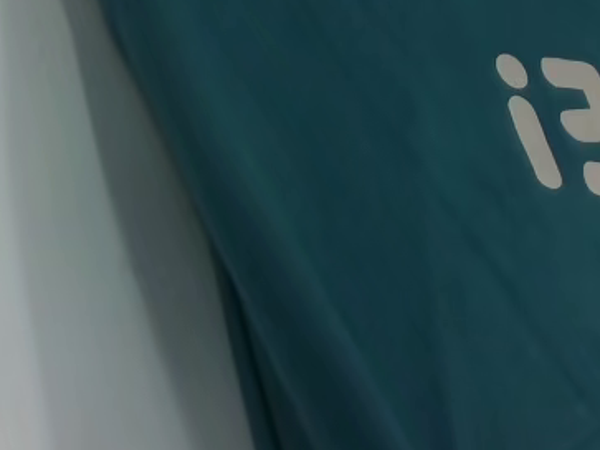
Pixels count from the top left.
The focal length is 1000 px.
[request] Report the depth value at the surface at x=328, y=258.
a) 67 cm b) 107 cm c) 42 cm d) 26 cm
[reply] d
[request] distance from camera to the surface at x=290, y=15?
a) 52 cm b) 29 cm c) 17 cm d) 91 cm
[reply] b
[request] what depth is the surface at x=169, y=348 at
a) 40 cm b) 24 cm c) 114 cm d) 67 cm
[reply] b
